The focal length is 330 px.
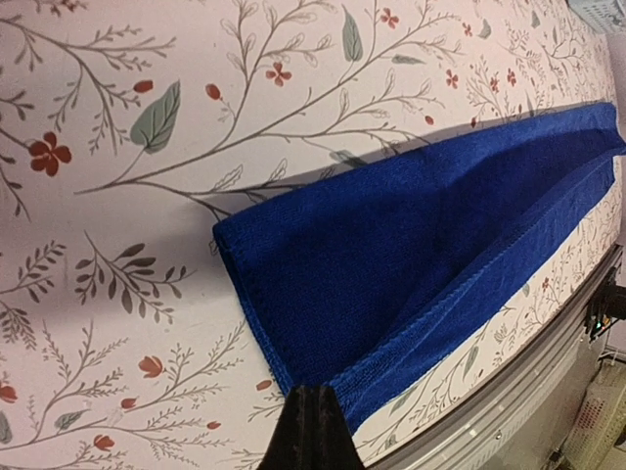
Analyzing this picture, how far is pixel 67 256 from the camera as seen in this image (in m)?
0.11

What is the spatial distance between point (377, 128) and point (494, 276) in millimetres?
159

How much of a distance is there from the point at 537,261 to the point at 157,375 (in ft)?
1.12

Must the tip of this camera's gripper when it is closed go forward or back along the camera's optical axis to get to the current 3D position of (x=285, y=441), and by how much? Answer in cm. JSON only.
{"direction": "back", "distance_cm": 2.9}

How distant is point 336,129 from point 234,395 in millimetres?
147

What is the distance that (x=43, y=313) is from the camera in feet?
0.36

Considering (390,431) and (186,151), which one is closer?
(186,151)

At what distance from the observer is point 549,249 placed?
296mm

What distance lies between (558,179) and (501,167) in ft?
0.44

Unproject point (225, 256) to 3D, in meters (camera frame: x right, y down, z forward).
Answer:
(-0.038, 0.012, 0.147)

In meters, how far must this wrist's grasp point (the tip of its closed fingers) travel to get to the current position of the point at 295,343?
0.07

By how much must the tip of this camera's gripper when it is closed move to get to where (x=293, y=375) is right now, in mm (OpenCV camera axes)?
(-9, 27, 75)

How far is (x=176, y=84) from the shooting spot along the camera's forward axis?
0.414ft

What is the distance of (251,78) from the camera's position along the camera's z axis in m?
0.14

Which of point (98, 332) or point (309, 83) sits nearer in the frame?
point (98, 332)

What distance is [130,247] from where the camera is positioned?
0.13 m

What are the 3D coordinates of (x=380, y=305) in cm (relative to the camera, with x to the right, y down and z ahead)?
(4.1, 4.3, 18.9)

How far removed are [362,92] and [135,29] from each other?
0.389ft

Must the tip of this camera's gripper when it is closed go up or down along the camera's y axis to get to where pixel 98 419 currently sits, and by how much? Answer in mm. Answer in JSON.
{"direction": "down", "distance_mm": 42}

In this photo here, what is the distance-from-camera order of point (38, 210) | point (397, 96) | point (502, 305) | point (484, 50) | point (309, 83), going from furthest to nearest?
point (502, 305) > point (484, 50) > point (397, 96) > point (309, 83) > point (38, 210)

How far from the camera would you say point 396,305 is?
0.20 meters

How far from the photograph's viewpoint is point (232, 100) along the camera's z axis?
0.14 meters

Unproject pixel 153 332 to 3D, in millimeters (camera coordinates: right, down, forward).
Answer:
(-71, 46, 135)

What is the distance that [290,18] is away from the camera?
0.14 m

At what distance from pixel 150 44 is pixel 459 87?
0.20 metres

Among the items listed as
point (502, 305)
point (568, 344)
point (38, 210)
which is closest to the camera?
point (38, 210)
